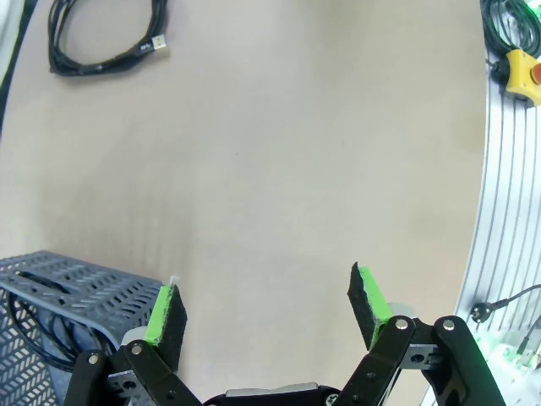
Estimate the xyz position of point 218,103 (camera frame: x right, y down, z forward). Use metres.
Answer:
(-0.050, -0.098, 0.277)

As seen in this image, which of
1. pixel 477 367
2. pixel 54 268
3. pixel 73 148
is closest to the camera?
pixel 477 367

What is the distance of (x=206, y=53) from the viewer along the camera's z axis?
0.273m

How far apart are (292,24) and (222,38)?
7.1cm

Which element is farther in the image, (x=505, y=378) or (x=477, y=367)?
(x=505, y=378)

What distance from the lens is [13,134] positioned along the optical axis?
0.957 ft

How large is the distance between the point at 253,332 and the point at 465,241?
0.787 ft

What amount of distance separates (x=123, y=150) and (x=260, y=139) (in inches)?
5.55

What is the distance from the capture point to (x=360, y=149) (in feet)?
0.898

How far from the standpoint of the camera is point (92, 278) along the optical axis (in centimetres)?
25.5

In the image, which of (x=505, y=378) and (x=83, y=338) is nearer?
(x=83, y=338)

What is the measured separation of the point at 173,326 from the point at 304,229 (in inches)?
7.26

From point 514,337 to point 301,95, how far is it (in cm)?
56.8

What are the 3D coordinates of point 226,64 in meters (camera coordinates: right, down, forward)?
(-0.044, -0.138, 0.273)

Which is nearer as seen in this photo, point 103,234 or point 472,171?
point 472,171

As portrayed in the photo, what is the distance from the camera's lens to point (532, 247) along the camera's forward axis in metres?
0.407

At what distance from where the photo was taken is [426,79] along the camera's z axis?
0.263 metres

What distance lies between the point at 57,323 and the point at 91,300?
172mm

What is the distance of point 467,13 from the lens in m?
0.251

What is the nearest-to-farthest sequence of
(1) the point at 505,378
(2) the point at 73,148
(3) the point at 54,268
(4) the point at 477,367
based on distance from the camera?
(4) the point at 477,367, (3) the point at 54,268, (2) the point at 73,148, (1) the point at 505,378

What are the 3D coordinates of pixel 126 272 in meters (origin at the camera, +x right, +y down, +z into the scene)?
(-0.153, 0.069, 0.296)

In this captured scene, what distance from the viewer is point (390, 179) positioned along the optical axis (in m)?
0.274

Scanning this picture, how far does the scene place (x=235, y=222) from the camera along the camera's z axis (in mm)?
285
